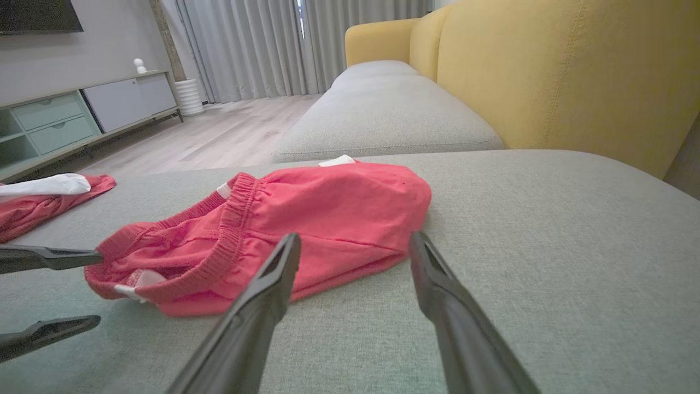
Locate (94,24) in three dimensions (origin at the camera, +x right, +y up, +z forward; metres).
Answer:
(-2.182, 1.656, 2.152)

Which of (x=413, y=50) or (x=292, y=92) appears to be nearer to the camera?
(x=413, y=50)

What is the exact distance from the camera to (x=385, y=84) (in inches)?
43.87

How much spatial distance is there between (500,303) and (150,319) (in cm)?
25.3

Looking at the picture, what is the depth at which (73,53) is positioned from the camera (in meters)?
2.00

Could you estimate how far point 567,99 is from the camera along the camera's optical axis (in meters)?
0.48

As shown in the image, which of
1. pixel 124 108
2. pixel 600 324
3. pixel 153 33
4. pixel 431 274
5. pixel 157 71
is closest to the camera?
pixel 431 274

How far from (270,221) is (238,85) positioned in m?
4.03

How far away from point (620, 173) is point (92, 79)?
3302mm

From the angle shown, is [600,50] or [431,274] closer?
[431,274]

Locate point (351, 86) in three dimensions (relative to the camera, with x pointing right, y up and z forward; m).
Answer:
(0.007, 0.569, 1.153)

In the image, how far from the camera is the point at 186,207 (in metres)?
0.32

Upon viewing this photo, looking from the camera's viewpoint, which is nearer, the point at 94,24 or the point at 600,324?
the point at 600,324

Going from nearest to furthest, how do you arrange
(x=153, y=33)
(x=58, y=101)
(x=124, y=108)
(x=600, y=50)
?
(x=600, y=50)
(x=58, y=101)
(x=124, y=108)
(x=153, y=33)

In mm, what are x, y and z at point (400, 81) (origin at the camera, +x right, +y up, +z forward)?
(221, 603, 1176)

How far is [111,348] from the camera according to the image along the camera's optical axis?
0.595 feet

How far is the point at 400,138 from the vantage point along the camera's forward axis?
599mm

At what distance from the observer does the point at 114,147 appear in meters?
2.20

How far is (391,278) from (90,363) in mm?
217

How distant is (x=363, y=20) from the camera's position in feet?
10.07

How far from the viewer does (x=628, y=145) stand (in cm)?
49.9

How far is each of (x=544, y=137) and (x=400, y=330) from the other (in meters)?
0.56

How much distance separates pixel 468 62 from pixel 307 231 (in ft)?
3.26
